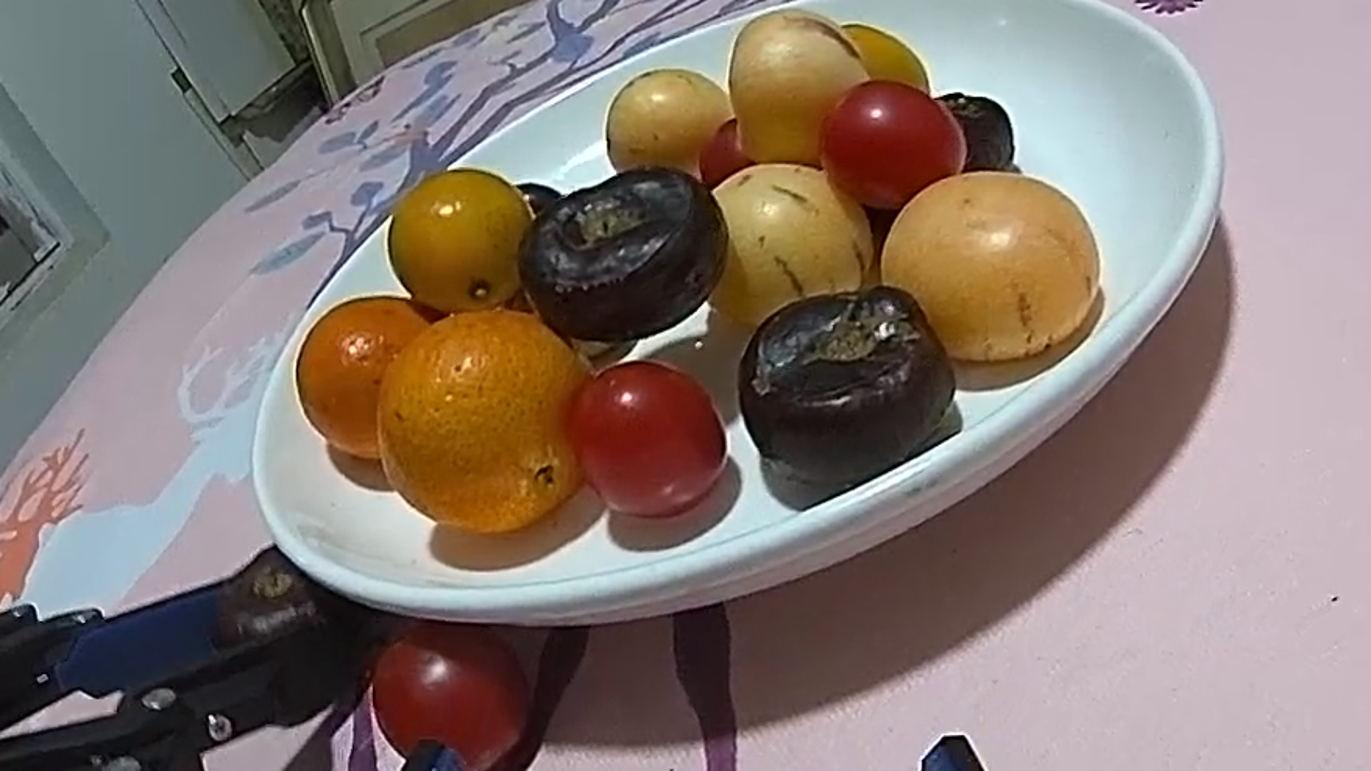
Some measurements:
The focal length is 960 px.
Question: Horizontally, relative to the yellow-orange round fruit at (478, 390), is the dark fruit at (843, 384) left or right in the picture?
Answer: right

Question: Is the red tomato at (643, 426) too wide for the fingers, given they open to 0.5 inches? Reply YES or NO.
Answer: YES.

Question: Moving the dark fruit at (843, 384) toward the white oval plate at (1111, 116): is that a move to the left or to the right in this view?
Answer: right

